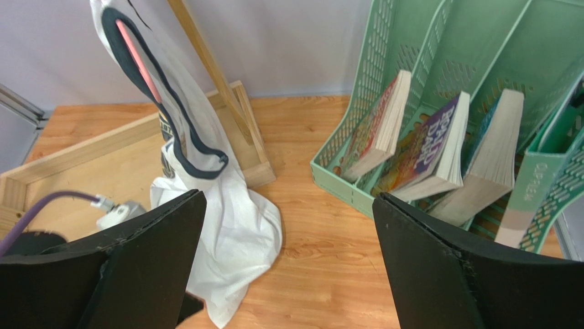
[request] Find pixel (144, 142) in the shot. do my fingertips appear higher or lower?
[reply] Lower.
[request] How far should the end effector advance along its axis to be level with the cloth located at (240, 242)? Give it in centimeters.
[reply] 14.0cm.
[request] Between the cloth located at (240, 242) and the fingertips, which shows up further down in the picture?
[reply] The cloth located at (240, 242).
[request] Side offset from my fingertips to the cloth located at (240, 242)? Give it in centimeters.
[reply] Left 8.4cm.
